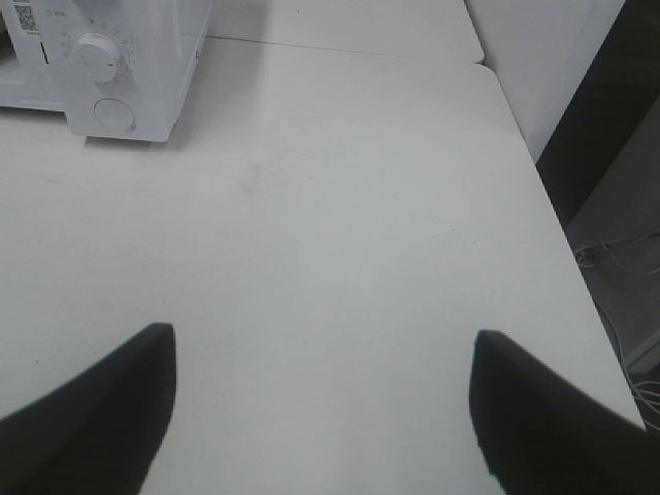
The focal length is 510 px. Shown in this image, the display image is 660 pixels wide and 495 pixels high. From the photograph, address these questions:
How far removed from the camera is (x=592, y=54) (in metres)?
0.544

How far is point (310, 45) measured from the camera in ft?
2.285

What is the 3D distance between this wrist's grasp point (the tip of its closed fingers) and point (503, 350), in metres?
0.038

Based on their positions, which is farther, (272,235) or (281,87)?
(281,87)

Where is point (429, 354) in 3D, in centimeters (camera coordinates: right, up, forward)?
(7.7, -9.8, 40.1)

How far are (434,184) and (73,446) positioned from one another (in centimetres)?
49.7

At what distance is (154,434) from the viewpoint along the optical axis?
0.338 ft

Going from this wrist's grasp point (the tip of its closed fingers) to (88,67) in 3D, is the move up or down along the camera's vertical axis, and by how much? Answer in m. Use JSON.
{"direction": "up", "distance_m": 0.165}

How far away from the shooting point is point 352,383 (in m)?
0.378

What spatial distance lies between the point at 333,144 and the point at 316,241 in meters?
0.142

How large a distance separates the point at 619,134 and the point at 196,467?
153.8 centimetres

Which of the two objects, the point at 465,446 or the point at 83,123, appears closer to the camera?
the point at 465,446

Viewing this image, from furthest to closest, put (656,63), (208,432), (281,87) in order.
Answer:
(656,63) > (281,87) > (208,432)

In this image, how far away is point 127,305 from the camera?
0.403 meters

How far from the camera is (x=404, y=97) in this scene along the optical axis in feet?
2.099

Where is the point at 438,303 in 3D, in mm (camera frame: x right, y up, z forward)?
(92, -64, 436)

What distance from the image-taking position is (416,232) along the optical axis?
48.9 cm

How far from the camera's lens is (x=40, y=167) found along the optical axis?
1.624 feet

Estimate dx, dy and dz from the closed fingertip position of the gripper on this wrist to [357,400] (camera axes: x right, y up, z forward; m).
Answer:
(0.019, -0.092, 0.249)

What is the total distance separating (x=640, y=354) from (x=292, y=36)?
1.015 meters

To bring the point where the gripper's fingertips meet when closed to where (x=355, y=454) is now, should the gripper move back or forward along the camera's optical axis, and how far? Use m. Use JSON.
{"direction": "forward", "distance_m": 0.223}

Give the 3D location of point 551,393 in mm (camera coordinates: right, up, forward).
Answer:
(40, -30, 93)

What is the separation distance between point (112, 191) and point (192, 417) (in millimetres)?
237

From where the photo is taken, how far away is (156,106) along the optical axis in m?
0.483

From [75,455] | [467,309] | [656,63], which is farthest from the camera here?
[656,63]

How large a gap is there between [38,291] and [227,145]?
0.227 meters

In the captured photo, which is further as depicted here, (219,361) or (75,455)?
(219,361)
